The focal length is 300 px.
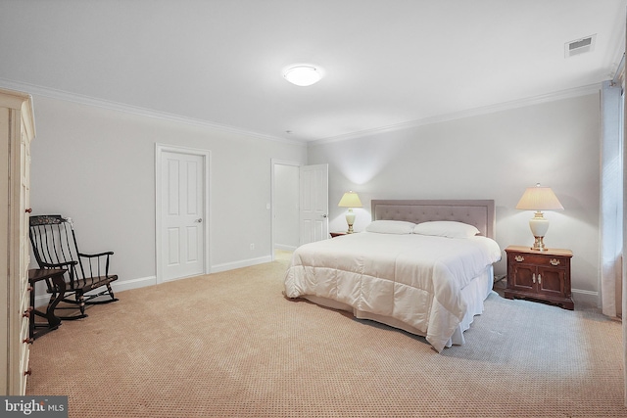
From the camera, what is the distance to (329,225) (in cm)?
605

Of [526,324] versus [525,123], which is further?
[525,123]

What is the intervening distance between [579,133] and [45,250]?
243 inches

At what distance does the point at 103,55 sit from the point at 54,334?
2.48 metres

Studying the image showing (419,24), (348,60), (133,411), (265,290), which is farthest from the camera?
(265,290)

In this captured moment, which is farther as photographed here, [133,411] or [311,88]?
[311,88]

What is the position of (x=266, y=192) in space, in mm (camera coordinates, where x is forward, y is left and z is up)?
(5668, 878, 314)

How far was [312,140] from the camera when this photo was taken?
6191 mm

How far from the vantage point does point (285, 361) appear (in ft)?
7.10

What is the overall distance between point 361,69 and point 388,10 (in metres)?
0.88

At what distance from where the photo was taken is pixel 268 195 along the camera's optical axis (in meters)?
5.70

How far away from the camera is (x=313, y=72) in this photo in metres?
2.82

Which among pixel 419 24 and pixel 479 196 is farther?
pixel 479 196

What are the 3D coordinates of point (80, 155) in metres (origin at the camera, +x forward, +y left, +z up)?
(3.58, 2.77, 0.64)

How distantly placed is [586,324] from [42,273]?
4.99m

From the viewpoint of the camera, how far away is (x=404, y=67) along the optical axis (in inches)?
111

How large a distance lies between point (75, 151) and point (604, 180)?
18.9 feet

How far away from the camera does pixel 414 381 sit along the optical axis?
192cm

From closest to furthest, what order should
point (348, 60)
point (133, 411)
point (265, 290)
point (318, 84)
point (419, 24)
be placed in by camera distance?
point (133, 411) < point (419, 24) < point (348, 60) < point (318, 84) < point (265, 290)

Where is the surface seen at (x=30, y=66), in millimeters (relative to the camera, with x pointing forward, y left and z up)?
(2770, 2605, 1319)

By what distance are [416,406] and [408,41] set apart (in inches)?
99.8

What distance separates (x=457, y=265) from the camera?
8.51 ft

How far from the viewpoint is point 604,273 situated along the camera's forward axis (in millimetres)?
3004
